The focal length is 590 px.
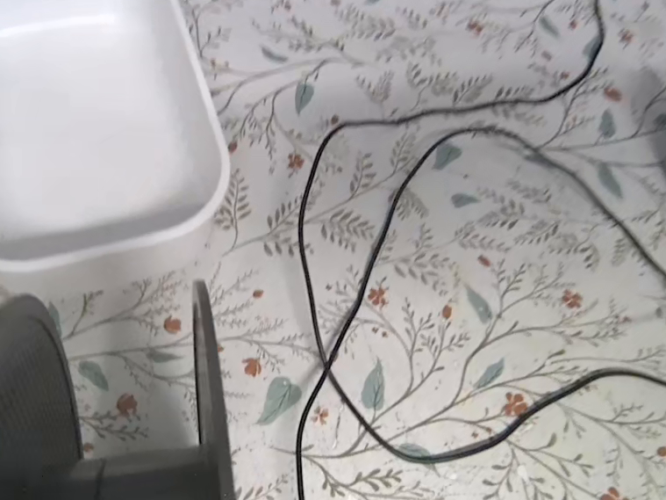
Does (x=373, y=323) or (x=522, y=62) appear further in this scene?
(x=522, y=62)

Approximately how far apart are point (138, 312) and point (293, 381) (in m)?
0.105

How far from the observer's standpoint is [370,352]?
0.380m

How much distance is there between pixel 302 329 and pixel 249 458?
0.083 meters

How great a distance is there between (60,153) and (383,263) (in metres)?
0.236

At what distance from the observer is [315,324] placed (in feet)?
1.222

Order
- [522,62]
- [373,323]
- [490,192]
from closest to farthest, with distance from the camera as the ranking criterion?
1. [373,323]
2. [490,192]
3. [522,62]

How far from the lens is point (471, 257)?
43.1cm

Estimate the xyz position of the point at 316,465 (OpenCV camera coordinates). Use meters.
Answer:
(-0.012, 0.118, 0.339)

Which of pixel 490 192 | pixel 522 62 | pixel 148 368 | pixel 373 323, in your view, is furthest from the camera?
pixel 522 62

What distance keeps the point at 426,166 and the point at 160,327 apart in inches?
9.07

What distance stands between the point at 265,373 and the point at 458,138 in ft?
0.784

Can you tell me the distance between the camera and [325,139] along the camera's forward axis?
1.490ft

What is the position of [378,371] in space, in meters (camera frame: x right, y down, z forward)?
(0.026, 0.073, 0.375)

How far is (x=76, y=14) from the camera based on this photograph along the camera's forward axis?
17.45 inches

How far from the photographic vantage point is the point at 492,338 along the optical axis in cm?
40.3

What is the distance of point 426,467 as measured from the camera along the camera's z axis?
0.352m

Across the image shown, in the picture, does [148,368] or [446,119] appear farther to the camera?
[446,119]

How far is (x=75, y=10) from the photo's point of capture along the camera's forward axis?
44.1cm

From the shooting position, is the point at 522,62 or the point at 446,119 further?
the point at 522,62

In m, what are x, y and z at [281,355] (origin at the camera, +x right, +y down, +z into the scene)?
(-0.034, 0.063, 0.366)

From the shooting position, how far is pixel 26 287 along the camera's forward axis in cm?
31.6

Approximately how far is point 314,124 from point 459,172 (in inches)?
4.53
